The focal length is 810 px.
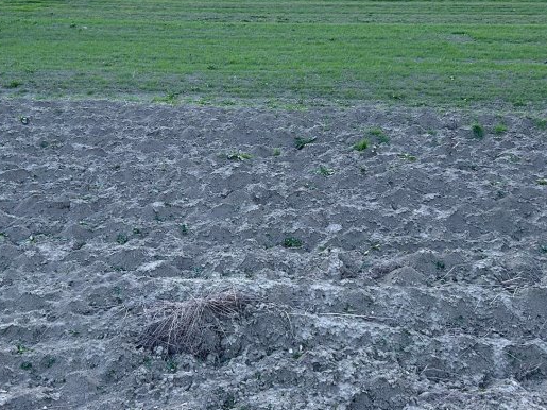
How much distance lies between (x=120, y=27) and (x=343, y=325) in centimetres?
1392

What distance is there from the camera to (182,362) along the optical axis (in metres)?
6.25

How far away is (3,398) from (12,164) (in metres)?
4.77

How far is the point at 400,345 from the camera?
6386 millimetres

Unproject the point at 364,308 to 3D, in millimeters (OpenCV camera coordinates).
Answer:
(769, 872, 6827)

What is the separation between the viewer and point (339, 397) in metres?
5.81

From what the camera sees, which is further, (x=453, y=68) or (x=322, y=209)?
(x=453, y=68)

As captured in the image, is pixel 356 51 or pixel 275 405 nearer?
pixel 275 405

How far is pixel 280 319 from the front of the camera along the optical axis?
6.61 m

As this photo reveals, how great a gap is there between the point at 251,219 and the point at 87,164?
2688 millimetres

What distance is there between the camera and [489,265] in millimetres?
7489

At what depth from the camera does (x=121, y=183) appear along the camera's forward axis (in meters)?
9.47

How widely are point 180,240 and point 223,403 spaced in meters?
2.58

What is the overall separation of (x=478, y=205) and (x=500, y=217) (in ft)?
1.20

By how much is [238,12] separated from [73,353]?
15694mm

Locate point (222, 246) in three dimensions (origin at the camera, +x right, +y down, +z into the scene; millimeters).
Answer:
(-501, 412, 7968)

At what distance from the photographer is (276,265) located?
7.57 meters

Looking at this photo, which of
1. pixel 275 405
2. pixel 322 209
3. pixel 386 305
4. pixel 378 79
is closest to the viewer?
pixel 275 405

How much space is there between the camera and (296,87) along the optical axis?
13.3 m

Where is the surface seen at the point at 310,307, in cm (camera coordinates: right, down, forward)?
(31, 87, 685)

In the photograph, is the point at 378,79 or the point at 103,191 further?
the point at 378,79

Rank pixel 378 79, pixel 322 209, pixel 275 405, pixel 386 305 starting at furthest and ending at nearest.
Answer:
1. pixel 378 79
2. pixel 322 209
3. pixel 386 305
4. pixel 275 405

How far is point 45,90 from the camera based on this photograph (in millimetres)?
13404
